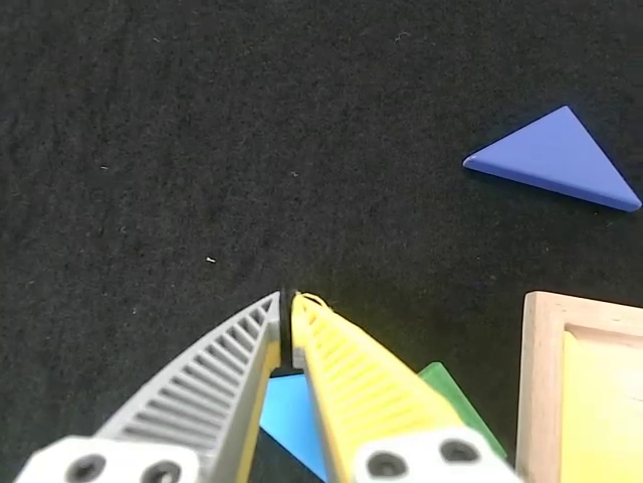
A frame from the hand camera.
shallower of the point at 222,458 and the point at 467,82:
the point at 222,458
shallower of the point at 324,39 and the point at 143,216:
the point at 143,216
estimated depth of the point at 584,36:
0.197 m
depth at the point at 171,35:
0.190 m
